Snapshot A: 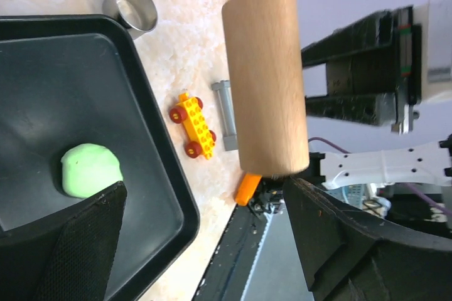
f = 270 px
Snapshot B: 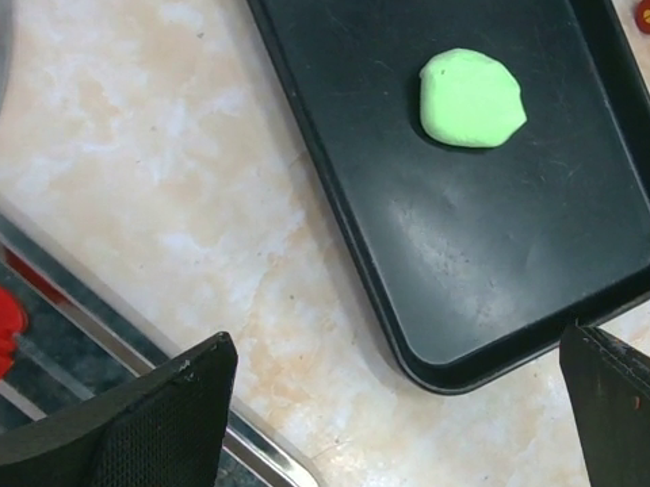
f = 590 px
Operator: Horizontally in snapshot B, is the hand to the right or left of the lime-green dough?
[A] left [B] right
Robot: A
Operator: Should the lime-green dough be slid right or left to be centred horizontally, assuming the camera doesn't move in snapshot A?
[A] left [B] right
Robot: B
